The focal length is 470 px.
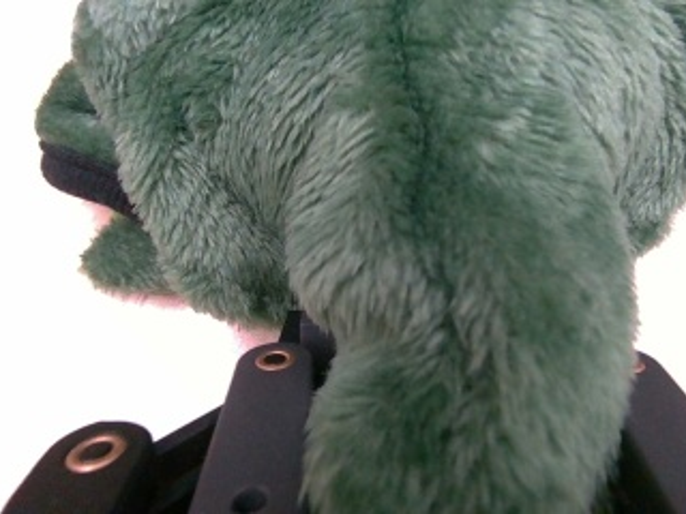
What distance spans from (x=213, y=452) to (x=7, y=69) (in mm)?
150

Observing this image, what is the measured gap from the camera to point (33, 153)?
0.142 meters

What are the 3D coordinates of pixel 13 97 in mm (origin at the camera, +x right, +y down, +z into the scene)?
(-100, -49, 149)

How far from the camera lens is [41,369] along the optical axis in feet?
0.398

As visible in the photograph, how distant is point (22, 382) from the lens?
12.0cm

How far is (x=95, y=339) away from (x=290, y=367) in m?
0.068

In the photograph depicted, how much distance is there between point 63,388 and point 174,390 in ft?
0.104

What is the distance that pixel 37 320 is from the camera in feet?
0.413

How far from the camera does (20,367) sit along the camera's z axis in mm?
122

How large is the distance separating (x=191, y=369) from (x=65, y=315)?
41 mm

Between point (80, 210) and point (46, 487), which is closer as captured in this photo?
point (46, 487)

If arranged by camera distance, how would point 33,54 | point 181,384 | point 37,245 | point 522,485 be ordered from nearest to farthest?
1. point 522,485
2. point 181,384
3. point 37,245
4. point 33,54

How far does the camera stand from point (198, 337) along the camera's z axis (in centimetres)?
11.2

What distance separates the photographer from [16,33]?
15.6cm

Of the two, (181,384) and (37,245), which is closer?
(181,384)

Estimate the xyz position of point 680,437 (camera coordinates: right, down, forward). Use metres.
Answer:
(0.047, 0.025, 0.061)

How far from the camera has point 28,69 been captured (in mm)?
152
